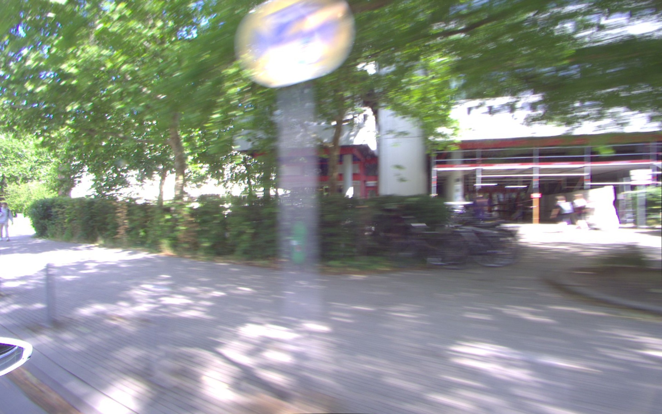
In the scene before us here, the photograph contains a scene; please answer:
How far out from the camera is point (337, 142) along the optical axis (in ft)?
53.7

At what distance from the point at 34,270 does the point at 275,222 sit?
5.85 m

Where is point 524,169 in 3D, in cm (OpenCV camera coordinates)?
(1194, -260, 2091)

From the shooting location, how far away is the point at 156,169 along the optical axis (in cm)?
2244

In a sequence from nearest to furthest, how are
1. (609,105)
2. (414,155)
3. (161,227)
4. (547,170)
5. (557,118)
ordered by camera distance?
(609,105)
(557,118)
(161,227)
(547,170)
(414,155)

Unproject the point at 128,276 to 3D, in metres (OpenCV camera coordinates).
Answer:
(-4.38, 1.30, 7.31)

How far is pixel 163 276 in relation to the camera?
7.24 m

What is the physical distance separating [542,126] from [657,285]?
9.32 feet

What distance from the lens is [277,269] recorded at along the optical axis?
7.87 meters

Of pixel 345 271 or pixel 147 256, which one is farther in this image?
pixel 147 256

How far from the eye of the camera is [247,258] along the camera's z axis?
912 cm

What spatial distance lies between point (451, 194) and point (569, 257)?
15.9 metres

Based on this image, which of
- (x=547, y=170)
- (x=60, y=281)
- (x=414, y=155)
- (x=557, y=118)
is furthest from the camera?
(x=414, y=155)

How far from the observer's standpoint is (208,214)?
37.4ft

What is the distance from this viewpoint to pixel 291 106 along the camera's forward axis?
92.0 inches

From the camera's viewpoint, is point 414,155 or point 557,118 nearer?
point 557,118

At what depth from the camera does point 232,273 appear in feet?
24.7

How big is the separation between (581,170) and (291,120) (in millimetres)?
24403

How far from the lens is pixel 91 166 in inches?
1084

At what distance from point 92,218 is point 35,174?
180 ft

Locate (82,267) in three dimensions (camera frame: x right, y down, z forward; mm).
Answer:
(-6207, 1302, 8433)

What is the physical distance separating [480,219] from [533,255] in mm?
1705

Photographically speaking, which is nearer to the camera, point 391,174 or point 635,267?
point 635,267
